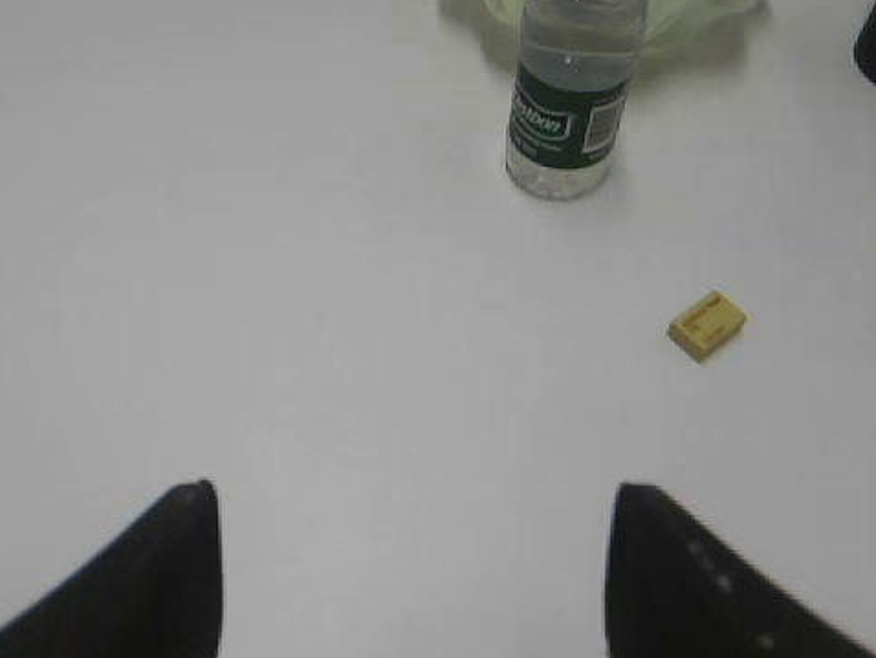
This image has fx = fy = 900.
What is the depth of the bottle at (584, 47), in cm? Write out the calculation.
Real size ≈ 5.6 cm
Edges: (520, 39), (638, 54)
Apparent size = √((638 − 520)² + (54 − 39)²) = 119 px
Distance = focal length × real size / apparent size = 900 × 5.6 / 119 = 42.4 cm
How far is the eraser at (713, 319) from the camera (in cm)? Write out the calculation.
Real size ≈ 3.6 cm
Edges: (681, 347), (734, 302)
Apparent size = √((734 − 681)² + (347 − 302)²) = 70 px
Distance = focal length × real size / apparent size = 900 × 3.6 / 70 = 46.3 cm
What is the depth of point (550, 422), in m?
0.415
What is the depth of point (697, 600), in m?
0.089
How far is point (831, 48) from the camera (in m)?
0.573
